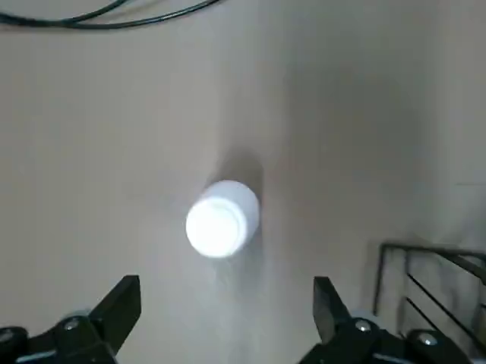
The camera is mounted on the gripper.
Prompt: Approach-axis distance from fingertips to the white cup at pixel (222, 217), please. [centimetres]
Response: 10.4 cm

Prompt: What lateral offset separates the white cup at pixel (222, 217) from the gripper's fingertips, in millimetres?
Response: left by 13 mm

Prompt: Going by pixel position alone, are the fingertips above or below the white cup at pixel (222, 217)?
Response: below

